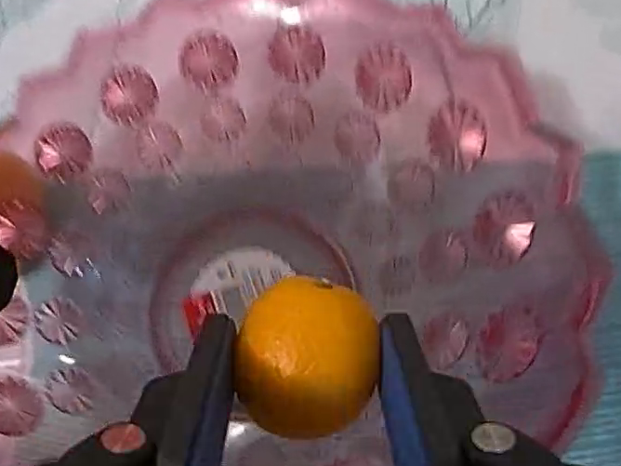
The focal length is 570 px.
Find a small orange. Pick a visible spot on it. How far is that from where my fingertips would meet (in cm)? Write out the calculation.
Where the fingertips would meet: at (310, 337), depth: about 12.9 cm
Small orange: at (309, 354), depth: about 10.2 cm
Forward = object depth - fingertip depth = 10.2 - 12.9 = -2.7 cm
Right of the fingertips: about 0.0 cm
Down from the fingertips: about -0.4 cm
Distance = sqrt(forward^2 + right^2 + down^2) = sqrt((-2.7)^2 + 0.0^2 + (-0.4)^2) = 2.7 cm
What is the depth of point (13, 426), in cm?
19.9
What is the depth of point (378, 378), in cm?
10.9
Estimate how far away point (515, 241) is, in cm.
19.8
